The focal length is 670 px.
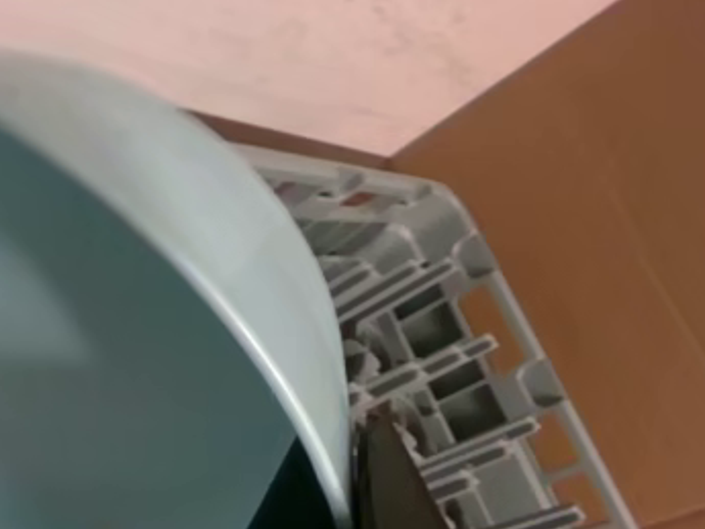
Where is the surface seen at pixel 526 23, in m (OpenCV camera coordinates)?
(0.144, -0.201, 0.545)

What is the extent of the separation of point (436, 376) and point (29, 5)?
31.2 cm

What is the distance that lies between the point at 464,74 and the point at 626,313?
24.9 centimetres

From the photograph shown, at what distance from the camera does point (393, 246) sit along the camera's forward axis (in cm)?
46.6

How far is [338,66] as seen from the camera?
1.552 feet

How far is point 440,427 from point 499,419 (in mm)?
39

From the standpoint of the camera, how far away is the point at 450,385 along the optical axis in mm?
448

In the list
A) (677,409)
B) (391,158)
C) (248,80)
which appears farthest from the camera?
(391,158)

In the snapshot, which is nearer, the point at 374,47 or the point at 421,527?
the point at 421,527

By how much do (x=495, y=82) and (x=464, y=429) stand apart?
33.9 centimetres

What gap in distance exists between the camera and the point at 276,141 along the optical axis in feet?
1.71

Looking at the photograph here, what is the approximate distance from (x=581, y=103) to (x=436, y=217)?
8.47 inches

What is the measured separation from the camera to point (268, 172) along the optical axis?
0.997 ft

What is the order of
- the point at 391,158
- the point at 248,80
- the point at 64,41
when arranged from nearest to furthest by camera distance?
1. the point at 64,41
2. the point at 248,80
3. the point at 391,158

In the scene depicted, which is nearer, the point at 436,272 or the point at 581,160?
the point at 436,272

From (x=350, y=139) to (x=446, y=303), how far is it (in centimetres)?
20.4

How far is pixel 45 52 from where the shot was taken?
1.055 feet

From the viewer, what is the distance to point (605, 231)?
58.2 centimetres

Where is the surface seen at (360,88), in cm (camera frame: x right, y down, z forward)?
(0.6, -13.9, 51.8)

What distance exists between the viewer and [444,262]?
1.545ft

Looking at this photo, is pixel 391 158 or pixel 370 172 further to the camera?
pixel 391 158

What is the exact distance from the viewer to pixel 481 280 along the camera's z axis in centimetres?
46.3

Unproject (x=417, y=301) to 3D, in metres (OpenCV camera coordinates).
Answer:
(0.046, 0.025, 0.470)
